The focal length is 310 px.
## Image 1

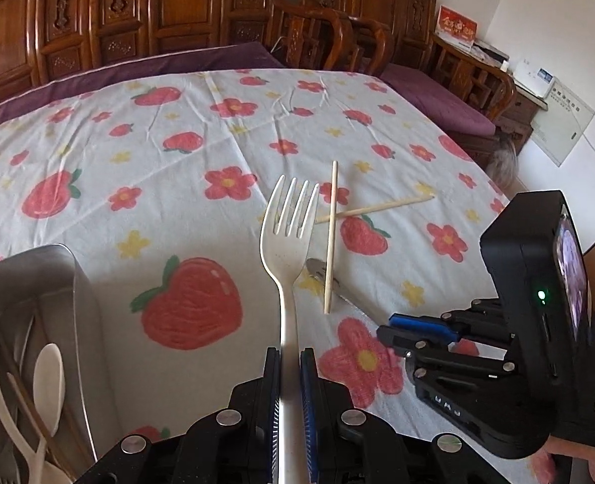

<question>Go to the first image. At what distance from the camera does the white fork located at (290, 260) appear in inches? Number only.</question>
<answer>6.1</answer>
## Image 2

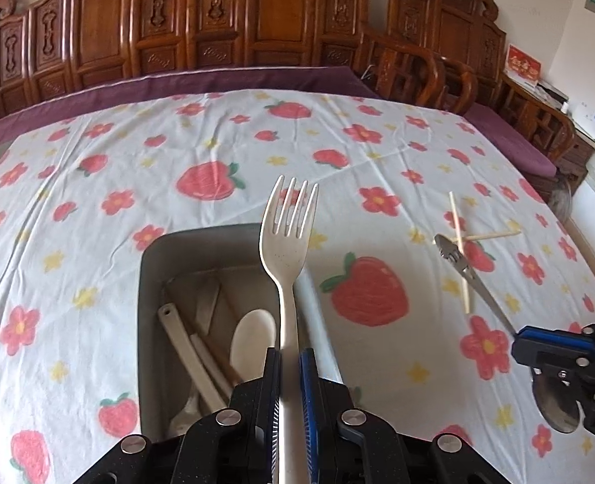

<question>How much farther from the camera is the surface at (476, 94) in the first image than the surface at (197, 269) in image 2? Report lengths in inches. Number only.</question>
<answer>32.8</answer>
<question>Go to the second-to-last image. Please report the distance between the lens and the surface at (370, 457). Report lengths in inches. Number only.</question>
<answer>2.3</answer>
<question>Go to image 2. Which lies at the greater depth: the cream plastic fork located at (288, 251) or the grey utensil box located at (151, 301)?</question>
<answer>grey utensil box</answer>
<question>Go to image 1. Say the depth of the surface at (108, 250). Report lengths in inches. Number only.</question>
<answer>9.2</answer>
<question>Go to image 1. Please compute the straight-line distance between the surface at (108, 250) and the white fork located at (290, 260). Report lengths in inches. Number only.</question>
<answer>7.1</answer>
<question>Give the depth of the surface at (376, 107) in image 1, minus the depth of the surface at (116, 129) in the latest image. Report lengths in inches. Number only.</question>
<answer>3.2</answer>
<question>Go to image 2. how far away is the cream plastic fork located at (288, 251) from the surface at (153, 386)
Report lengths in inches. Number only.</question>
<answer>5.2</answer>
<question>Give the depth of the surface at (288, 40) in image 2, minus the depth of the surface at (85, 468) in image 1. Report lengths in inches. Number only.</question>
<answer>35.9</answer>
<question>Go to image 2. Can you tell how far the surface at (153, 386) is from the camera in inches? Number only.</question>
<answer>6.9</answer>
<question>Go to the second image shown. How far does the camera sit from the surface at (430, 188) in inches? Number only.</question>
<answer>16.5</answer>
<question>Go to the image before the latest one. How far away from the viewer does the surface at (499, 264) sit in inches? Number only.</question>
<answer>3.8</answer>
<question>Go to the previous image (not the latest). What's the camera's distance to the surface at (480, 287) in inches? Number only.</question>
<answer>11.3</answer>
